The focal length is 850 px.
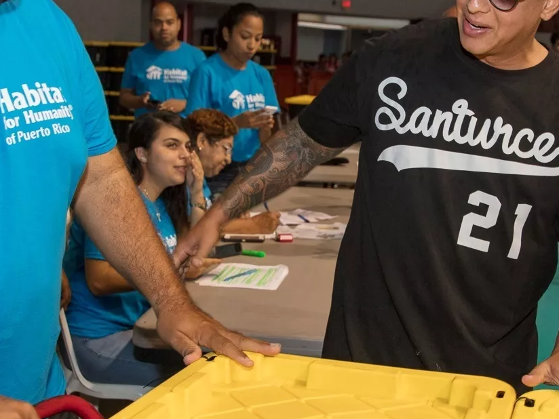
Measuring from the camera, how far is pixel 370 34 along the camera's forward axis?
25.7 metres

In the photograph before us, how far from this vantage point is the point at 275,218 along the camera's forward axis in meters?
3.97

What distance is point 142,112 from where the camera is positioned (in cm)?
383

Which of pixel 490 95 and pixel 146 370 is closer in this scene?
pixel 490 95

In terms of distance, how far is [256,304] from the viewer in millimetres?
2916

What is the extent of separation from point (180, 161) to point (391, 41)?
1.52 metres

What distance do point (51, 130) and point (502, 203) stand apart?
37.3 inches

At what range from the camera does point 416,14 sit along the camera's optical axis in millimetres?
20763

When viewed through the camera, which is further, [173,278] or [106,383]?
[106,383]

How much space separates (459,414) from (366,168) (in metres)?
0.74

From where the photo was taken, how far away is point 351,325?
6.51 ft

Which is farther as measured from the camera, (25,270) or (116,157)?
(116,157)

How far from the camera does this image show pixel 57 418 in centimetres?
174

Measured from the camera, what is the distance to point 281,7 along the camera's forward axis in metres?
19.8

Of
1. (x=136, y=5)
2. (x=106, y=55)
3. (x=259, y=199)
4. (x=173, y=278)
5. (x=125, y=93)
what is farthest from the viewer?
(x=136, y=5)

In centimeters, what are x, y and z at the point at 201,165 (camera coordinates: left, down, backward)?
(39, -22, -428)

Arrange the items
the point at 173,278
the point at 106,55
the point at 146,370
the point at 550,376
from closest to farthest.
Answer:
1. the point at 550,376
2. the point at 173,278
3. the point at 146,370
4. the point at 106,55

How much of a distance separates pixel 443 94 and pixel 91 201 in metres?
0.80

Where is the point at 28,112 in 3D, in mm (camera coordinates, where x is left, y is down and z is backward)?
(443, -171, -1542)

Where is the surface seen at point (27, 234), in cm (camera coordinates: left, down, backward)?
(45, 4, -155)

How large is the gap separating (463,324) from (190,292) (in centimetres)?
139

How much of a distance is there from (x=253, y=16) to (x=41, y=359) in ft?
13.6

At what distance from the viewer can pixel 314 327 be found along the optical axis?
8.76ft
